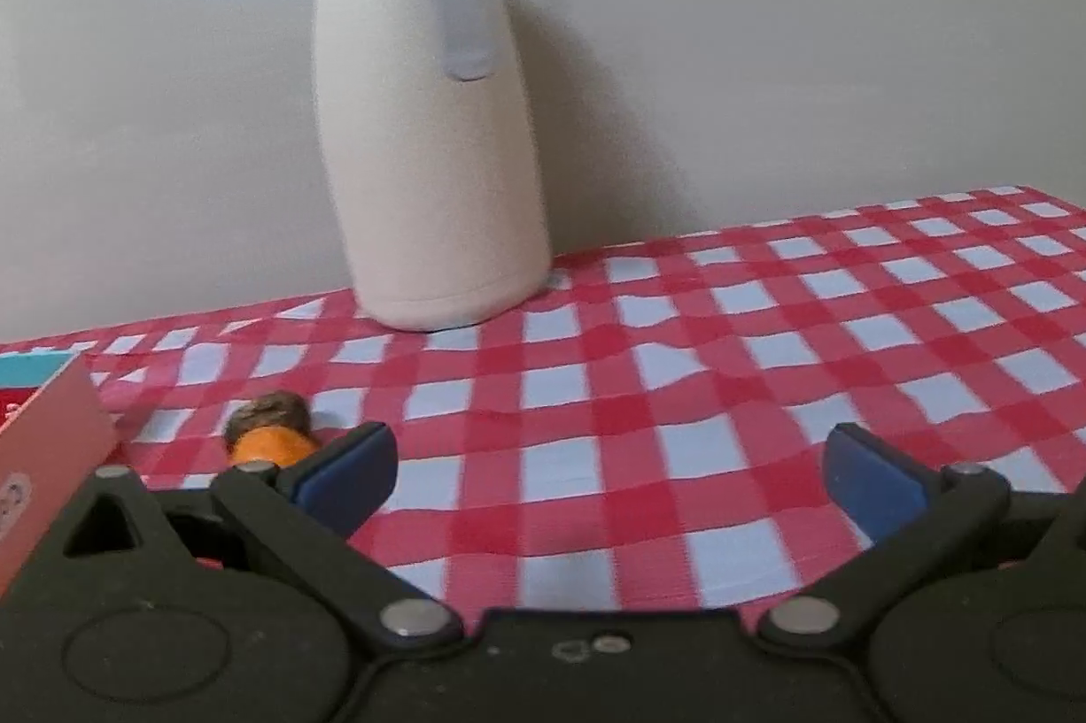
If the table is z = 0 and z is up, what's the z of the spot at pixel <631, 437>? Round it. 0 cm.
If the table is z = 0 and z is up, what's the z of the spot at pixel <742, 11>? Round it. 15 cm.
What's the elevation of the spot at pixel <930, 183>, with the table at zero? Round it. 0 cm.
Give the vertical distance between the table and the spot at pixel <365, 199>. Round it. 8 cm.
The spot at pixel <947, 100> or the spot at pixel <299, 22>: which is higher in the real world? The spot at pixel <299, 22>.
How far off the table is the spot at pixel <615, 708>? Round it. 11 cm.
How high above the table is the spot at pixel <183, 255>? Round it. 3 cm.
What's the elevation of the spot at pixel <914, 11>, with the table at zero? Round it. 15 cm.
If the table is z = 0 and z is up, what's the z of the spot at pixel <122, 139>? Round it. 14 cm.
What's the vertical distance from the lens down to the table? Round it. 17 cm.
